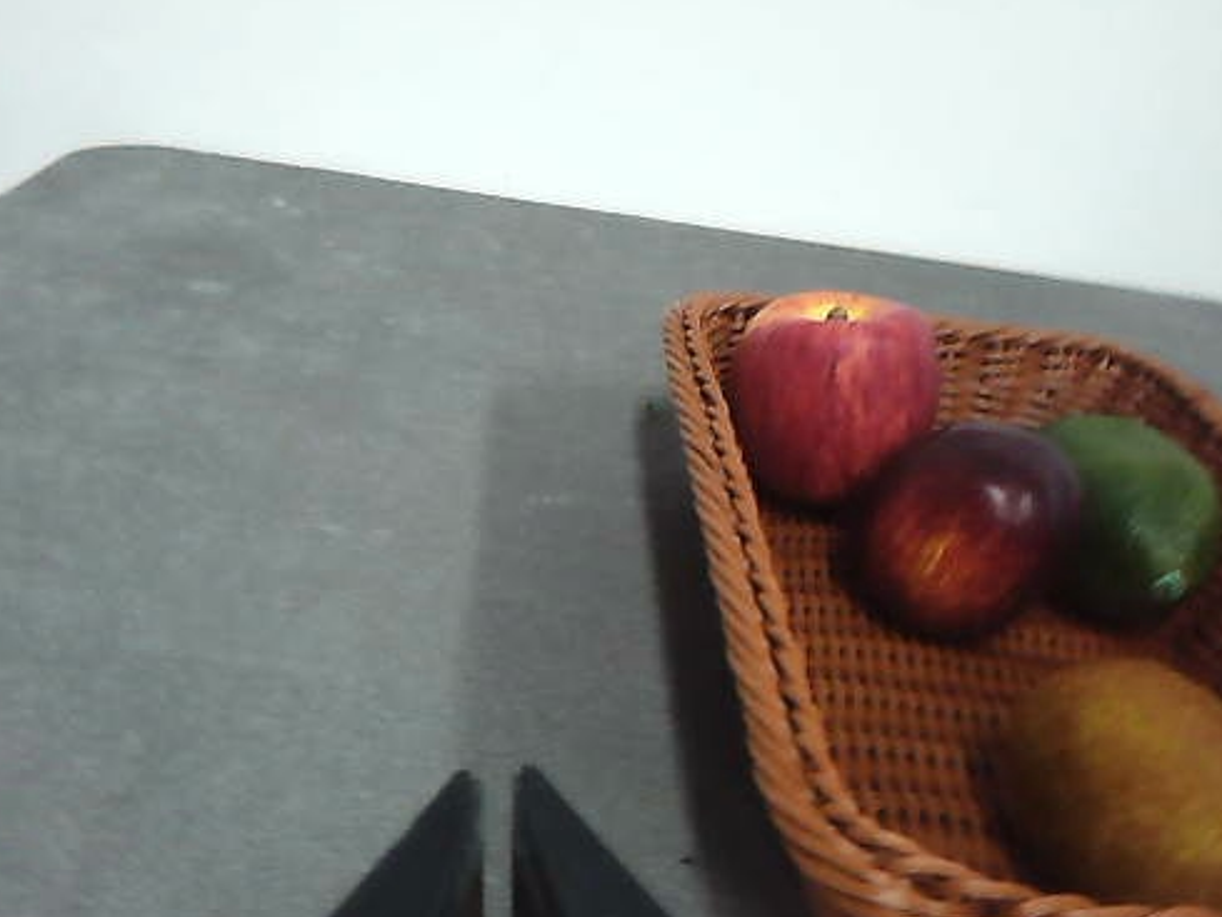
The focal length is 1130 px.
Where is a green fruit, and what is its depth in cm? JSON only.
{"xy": [1138, 510], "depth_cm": 33.8}
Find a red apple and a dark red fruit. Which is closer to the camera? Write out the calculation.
Red apple: pixel (835, 393), depth ~ 36.2 cm
Dark red fruit: pixel (963, 525), depth ~ 31.8 cm
Depths: 31.8 < 36.2
Answer: dark red fruit
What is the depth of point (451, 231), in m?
0.640
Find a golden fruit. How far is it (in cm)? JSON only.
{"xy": [1143, 780], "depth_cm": 24.9}
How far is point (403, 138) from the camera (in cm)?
68.8
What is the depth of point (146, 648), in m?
0.309
